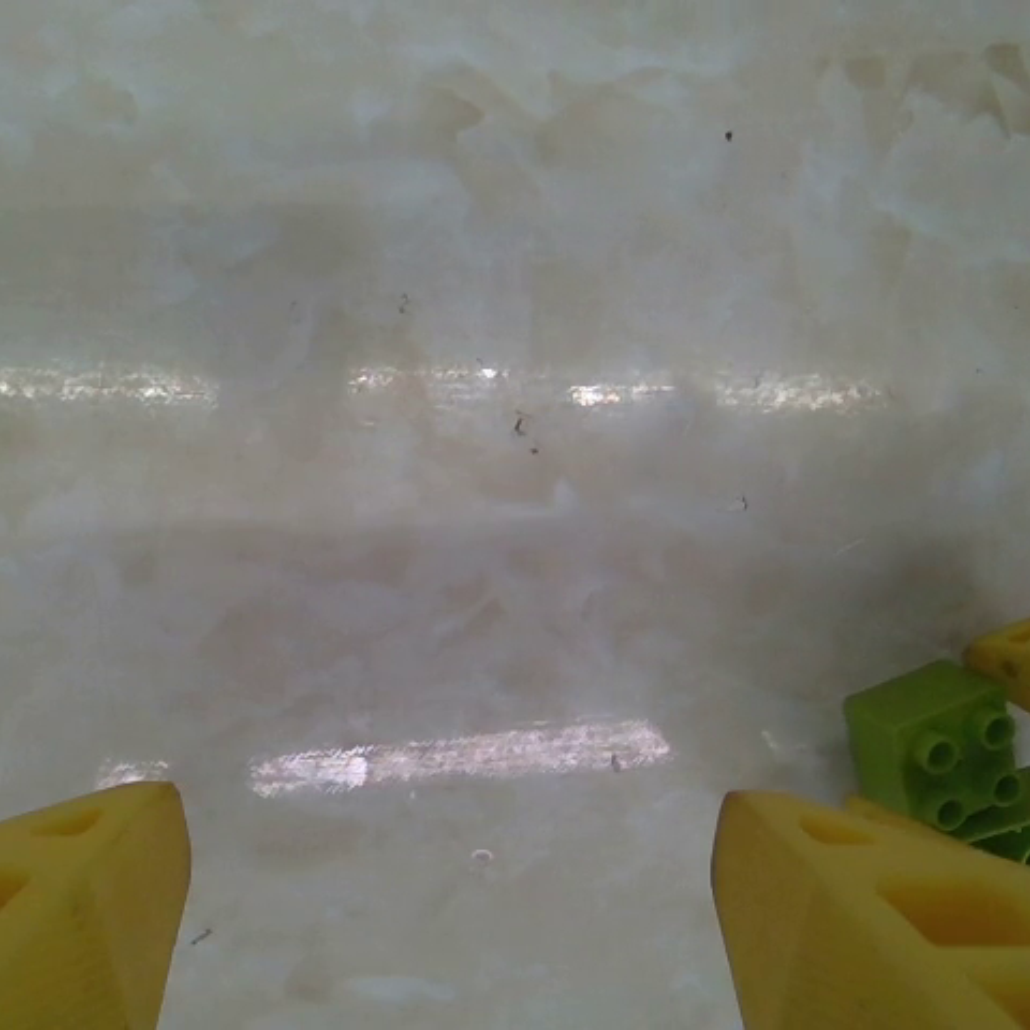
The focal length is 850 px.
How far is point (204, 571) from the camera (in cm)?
18.2
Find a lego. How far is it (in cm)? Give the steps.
Position in the image: (934, 730)
Edge pixels: (858, 778), (1011, 721)
Apparent span = sqrt((1011 - 858)**2 + (778 - 721)**2) = 163 px
Real span ~ 3.8 cm
Distance from the camera = focal length * real span / apparent span = 850 * 3.8 / 163 = 19.8 cm
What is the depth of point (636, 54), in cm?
18.0
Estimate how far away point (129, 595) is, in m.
0.180
